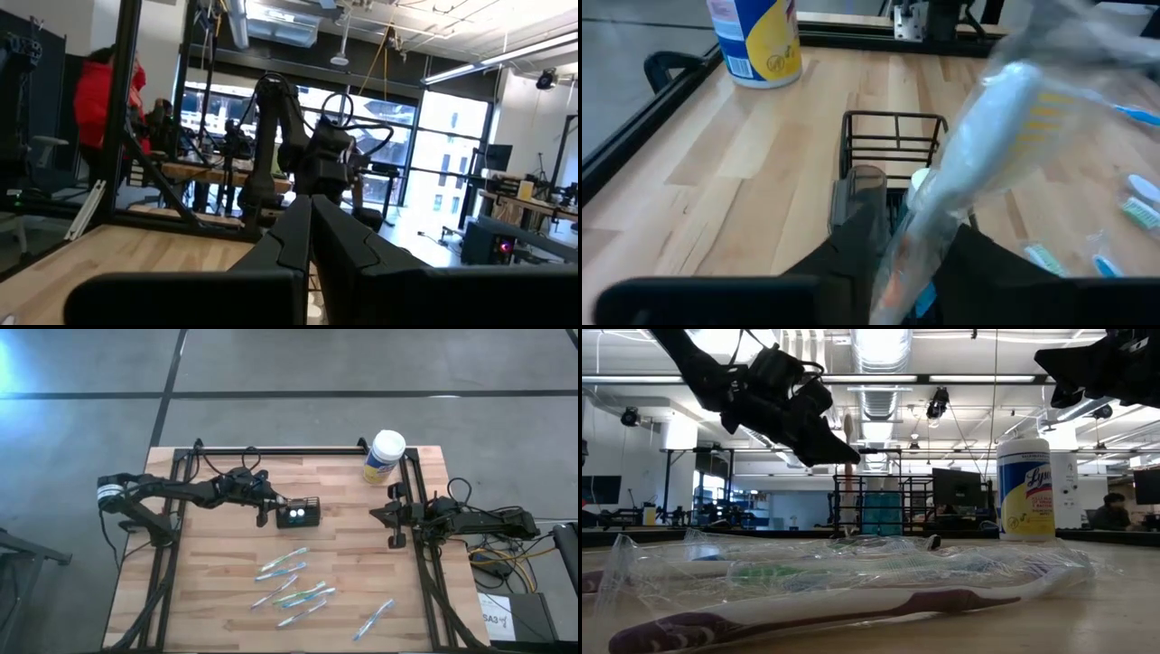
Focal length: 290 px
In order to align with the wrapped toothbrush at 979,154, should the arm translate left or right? Right.
